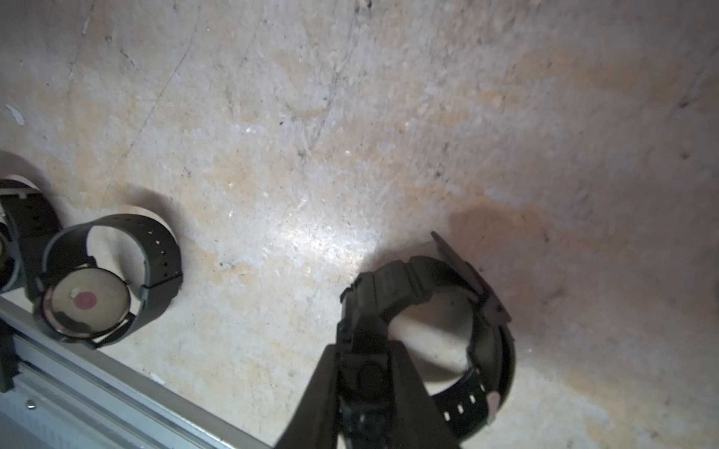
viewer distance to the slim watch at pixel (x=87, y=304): 147 mm
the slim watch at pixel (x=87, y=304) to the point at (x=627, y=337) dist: 270 mm
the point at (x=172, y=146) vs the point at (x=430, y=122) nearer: the point at (x=430, y=122)
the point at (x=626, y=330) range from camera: 98 mm
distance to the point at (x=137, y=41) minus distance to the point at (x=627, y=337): 29 mm
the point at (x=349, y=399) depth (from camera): 75 mm
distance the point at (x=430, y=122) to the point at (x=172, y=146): 135 mm
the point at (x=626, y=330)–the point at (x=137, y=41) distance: 252 mm
